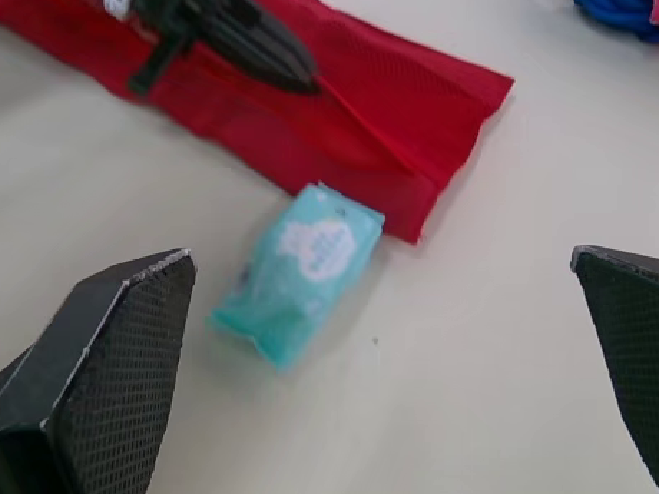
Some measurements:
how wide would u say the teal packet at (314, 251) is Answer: ~4.5 cm
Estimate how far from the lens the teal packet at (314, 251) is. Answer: ~24.7 cm
